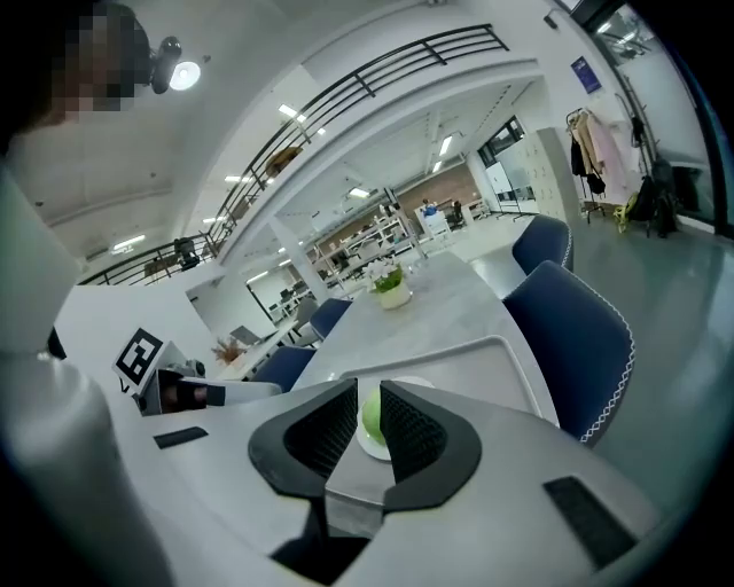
relative depth the spot at (361,320) wrt the spot at (461,389) - 51.0 centimeters
relative depth the spot at (319,311) wrt the spot at (418,321) - 49.7 centimeters
the spot at (217,221) observed depth - 365.3 centimeters
true distance the spot at (342,200) to the spot at (461,389) - 500.7 centimeters
camera-to-spot at (444,171) distance - 468.1 centimeters
the spot at (342,200) camera distance - 430.9 centimeters
